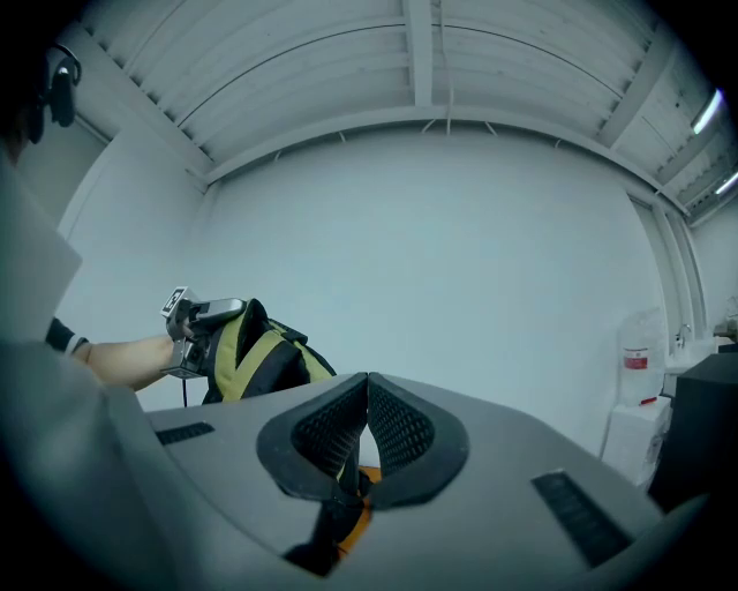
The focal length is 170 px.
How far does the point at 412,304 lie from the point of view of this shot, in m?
0.688

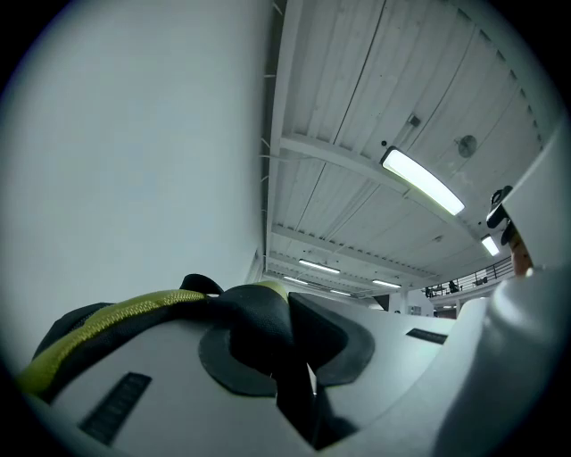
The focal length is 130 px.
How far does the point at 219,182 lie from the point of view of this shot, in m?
0.780

